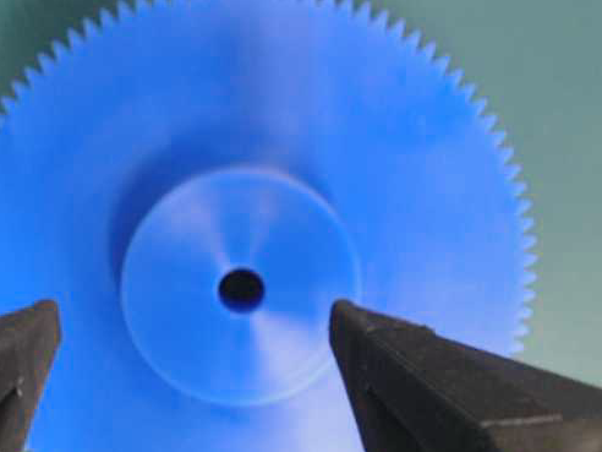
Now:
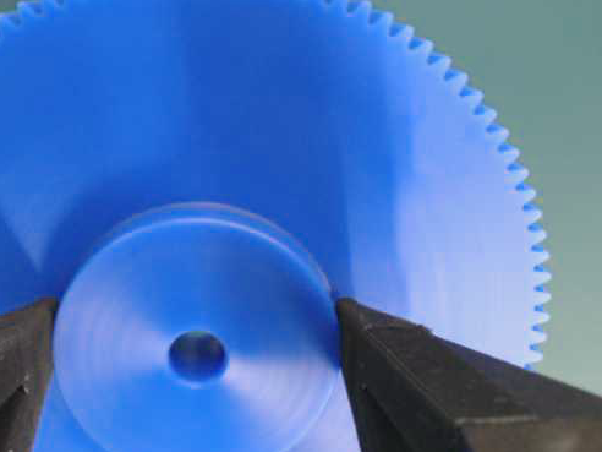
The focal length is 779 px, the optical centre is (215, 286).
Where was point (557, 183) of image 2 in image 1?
out of view
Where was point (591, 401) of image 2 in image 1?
on the gripper
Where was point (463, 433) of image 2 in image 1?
on the gripper
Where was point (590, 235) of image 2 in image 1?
[571, 40]
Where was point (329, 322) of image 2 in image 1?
moved
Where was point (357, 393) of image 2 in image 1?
on the gripper
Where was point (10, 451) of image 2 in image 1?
on the gripper
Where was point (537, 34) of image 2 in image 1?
out of view
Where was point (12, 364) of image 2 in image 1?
on the gripper
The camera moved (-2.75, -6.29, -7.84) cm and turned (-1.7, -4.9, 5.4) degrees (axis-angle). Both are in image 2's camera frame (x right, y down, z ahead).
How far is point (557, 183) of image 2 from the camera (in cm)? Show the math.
Same point in image 1: out of view, so can't triangulate
Depth by eye ≈ 27.1 cm
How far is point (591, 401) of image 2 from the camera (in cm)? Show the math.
Same point in image 1: it moves with the camera, so can't triangulate
Depth by eye ≈ 10.4 cm
